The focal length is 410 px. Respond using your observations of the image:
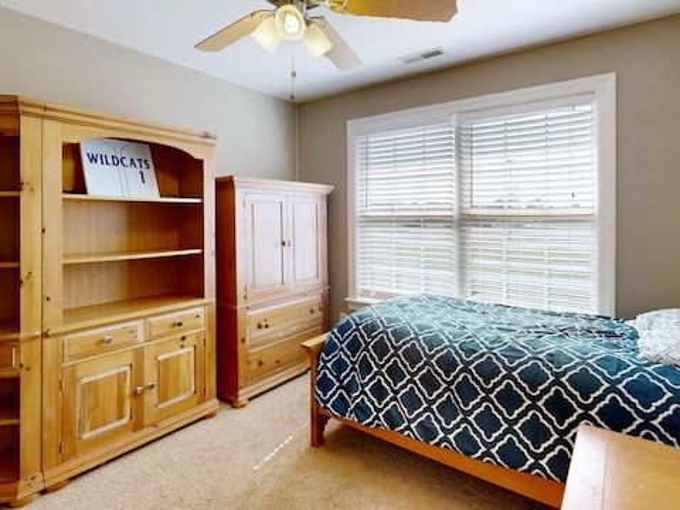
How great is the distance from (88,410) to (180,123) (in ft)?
6.93

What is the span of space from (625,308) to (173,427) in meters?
3.03

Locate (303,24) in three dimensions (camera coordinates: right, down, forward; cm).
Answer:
(-15, -97, 174)

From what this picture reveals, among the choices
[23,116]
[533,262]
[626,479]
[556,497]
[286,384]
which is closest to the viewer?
[626,479]

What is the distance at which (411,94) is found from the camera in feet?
11.5

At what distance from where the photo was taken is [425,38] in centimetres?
276

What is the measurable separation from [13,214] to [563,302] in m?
3.50

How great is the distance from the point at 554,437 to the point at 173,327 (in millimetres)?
2263

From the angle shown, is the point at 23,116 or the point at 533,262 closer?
the point at 23,116

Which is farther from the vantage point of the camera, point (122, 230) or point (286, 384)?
point (286, 384)

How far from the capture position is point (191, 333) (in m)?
2.86

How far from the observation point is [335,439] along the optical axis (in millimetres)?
2606

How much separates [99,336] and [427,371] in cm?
183

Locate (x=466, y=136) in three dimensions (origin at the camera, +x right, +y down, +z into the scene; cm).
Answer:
(101, -94, 321)

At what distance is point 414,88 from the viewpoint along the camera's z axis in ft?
11.4

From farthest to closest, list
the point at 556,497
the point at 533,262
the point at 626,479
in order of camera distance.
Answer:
1. the point at 533,262
2. the point at 556,497
3. the point at 626,479

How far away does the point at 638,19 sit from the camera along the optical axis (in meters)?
2.42

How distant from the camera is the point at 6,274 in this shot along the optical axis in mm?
2475

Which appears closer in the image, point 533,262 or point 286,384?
point 533,262

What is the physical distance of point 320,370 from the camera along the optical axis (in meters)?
2.47

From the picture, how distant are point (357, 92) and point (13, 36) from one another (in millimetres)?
2453

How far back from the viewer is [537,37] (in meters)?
2.69

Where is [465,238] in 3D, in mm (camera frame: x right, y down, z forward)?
(1024, -133, 3290)
